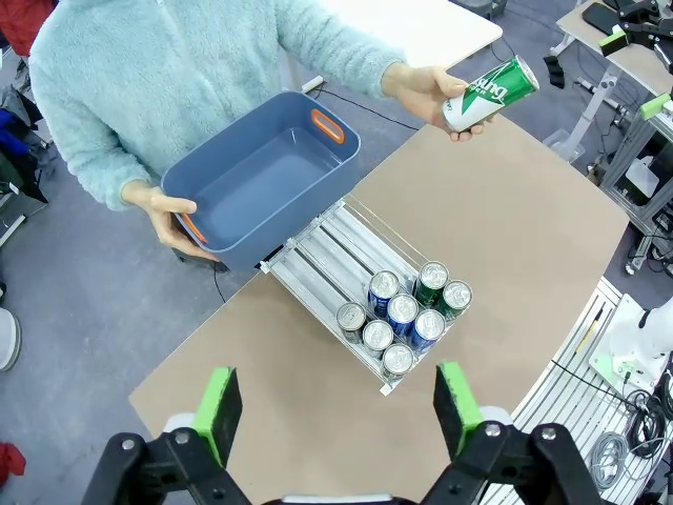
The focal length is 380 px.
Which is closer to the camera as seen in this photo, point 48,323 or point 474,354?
point 474,354

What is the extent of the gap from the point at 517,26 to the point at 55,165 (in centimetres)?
385.5

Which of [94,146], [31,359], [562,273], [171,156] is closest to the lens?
[94,146]

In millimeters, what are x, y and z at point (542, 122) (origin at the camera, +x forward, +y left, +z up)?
(2095, -1316, 854)

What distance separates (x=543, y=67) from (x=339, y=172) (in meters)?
2.632

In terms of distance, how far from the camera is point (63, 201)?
206.5 centimetres

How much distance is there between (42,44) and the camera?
40.8 cm

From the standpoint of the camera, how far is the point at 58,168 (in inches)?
86.30

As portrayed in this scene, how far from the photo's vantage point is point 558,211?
822mm

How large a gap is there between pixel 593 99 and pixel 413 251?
138.4 centimetres

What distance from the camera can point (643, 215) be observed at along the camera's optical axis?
61.76 inches

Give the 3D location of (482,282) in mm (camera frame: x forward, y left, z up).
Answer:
(771, -309, -58)

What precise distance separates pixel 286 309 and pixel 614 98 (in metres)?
2.965

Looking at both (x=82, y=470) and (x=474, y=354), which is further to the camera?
(x=82, y=470)

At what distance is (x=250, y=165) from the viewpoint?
699mm

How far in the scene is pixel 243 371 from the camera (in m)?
0.733

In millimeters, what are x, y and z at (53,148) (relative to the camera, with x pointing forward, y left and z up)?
(2281, 2221, 830)

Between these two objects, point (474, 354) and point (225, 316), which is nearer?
point (474, 354)

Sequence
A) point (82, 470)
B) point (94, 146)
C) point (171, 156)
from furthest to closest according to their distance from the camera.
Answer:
1. point (82, 470)
2. point (171, 156)
3. point (94, 146)

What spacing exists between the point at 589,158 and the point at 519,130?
1545 mm

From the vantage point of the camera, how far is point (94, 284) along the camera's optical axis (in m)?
1.808

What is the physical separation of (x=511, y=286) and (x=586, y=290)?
19.7 cm

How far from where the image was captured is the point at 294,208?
58.1cm
